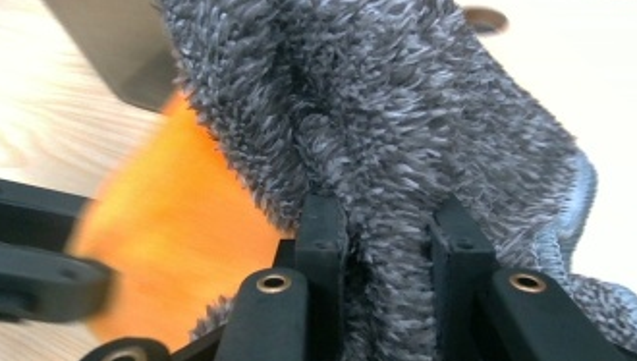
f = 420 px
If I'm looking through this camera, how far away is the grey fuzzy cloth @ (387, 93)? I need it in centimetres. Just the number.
8.7
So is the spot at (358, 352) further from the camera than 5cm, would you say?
Yes
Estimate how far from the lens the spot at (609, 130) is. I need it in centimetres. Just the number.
26.0
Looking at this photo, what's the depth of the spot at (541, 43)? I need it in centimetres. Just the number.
32.9
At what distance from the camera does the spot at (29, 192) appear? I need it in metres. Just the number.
0.113
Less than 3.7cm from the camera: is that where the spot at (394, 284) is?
No
